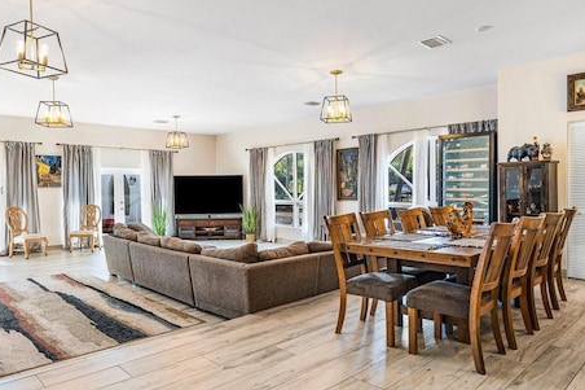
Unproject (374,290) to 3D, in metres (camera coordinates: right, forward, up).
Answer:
(0.63, 3.33, -0.74)

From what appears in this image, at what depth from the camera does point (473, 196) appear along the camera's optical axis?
647 centimetres

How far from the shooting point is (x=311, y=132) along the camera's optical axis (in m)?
9.19

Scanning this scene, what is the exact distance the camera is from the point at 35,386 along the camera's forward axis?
2522 millimetres

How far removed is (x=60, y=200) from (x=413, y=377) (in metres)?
8.28

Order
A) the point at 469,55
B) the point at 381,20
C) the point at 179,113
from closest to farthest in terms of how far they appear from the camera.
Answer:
the point at 381,20 → the point at 469,55 → the point at 179,113

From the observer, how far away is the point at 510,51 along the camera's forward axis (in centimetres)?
506

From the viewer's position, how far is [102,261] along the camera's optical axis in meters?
7.14

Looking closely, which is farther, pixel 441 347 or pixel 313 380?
pixel 441 347

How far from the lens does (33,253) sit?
7.94m

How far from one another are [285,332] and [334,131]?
19.2ft

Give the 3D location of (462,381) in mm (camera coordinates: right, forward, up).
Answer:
(1045, 2716, -1156)

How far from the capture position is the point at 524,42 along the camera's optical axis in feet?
15.6

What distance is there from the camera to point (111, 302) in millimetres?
4481

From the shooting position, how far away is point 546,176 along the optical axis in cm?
523

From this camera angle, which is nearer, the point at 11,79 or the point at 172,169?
the point at 11,79

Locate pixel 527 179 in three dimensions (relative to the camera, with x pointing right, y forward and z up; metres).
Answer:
(2.82, 5.35, 0.19)

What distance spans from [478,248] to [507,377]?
90 cm

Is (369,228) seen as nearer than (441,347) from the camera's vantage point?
No

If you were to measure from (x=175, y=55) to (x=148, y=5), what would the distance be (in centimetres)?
129

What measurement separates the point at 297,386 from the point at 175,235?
8.18 metres

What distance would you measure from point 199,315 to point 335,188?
16.7 ft

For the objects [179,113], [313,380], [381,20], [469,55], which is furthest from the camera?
[179,113]
